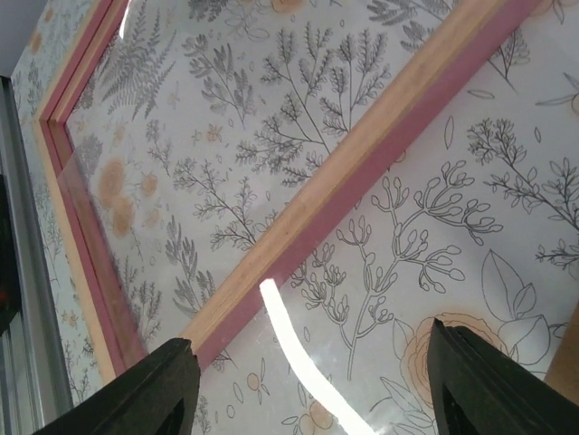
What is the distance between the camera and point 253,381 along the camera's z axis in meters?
0.199

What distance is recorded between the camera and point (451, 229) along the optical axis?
15.1 centimetres

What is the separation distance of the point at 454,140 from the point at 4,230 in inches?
18.30

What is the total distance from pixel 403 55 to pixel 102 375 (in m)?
0.255

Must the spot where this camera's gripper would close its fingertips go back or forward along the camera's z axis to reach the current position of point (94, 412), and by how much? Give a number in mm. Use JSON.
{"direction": "back", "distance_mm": 35}

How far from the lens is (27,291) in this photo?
0.380m

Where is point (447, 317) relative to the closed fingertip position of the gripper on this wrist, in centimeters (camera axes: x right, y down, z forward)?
(5.5, 0.4, 5.1)

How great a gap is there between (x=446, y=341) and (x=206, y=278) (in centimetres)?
17.5

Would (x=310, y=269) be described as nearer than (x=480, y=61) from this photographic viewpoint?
No

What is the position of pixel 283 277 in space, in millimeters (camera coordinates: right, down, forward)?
(-3, 30, 193)

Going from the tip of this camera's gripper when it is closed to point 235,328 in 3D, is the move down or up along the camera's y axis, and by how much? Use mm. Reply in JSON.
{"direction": "down", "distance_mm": 24}

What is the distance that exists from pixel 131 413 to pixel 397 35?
18.3cm

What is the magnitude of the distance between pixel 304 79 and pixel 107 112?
22.1 cm

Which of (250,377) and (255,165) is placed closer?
(250,377)

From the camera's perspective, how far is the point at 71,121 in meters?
0.397

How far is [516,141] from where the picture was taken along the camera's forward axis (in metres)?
0.142

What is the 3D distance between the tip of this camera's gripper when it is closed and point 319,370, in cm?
8.9

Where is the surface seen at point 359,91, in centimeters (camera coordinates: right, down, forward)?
(3.5, -6.1, 19.0)

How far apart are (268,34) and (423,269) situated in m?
0.170

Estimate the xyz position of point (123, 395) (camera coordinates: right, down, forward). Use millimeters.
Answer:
(-27, 29, 65)

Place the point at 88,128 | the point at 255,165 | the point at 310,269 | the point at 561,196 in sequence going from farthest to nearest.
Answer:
the point at 88,128 → the point at 255,165 → the point at 310,269 → the point at 561,196

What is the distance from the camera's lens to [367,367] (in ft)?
0.534

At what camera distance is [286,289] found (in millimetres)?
196

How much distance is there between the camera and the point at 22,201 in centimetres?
44.3

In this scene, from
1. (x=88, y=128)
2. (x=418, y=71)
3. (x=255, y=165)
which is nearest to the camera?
(x=418, y=71)

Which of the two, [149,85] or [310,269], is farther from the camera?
[149,85]

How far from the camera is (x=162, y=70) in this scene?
30.7cm
